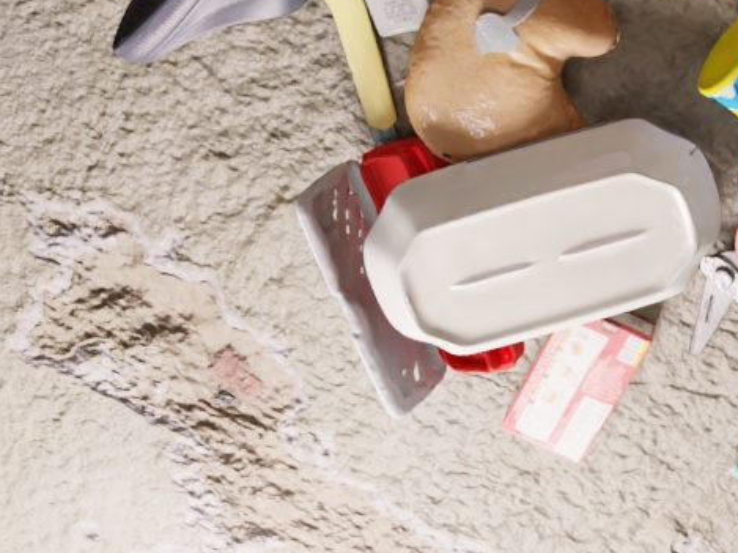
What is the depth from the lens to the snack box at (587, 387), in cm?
119.7
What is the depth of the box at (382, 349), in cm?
110.9
